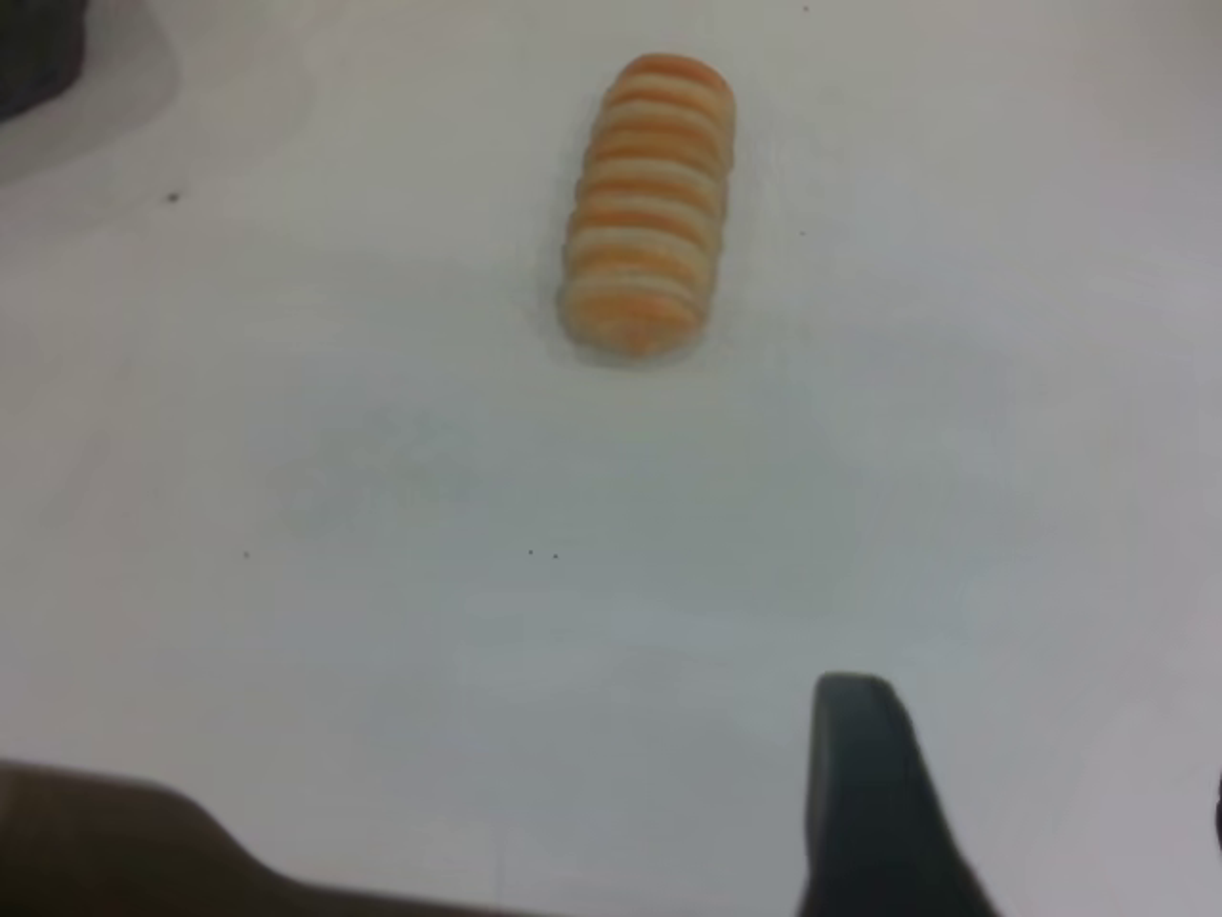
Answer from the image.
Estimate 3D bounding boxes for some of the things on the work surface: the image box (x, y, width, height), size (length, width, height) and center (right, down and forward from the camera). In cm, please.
- orange bread roll: [561, 53, 174, 304]; [13.5, 6.0, 4.3]; [1.7, -10.3, 48.9] cm

